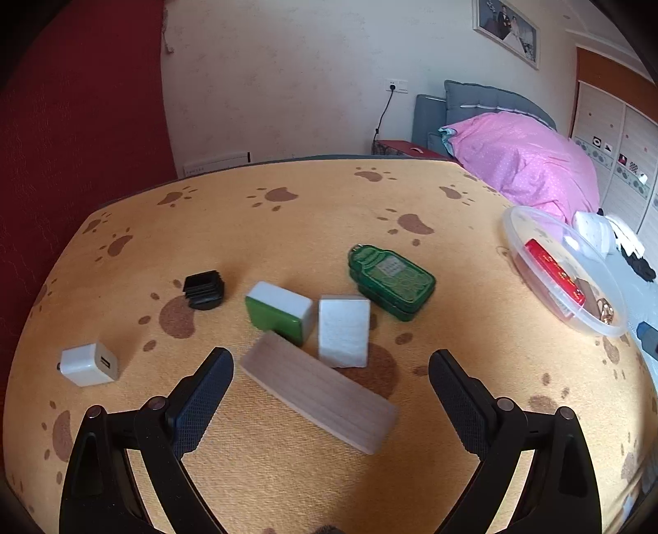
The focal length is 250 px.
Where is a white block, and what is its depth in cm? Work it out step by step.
Pixel: (343, 328)
Opposite edges: (343, 295), (343, 367)
Size in the image = 367 - 295 = 72 px
Physical size ≈ 4.4 cm
Distance = focal length · physical size / size in the image = 250 · 4.4 / 72 = 15.3 cm
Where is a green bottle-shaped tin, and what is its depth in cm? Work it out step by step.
Pixel: (391, 281)
Opposite edges: (348, 253), (425, 303)
Size in the image = √((425 - 348)² + (303 - 253)²) = 92 px
Physical size ≈ 6.9 cm
Distance = focal length · physical size / size in the image = 250 · 6.9 / 92 = 18.8 cm
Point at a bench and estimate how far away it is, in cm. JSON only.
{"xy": [287, 472], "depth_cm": 10.2}
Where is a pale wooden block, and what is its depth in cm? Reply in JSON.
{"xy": [321, 394], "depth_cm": 12.3}
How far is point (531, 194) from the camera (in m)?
0.843
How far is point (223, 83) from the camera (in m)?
0.976
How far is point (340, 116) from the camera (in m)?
1.314
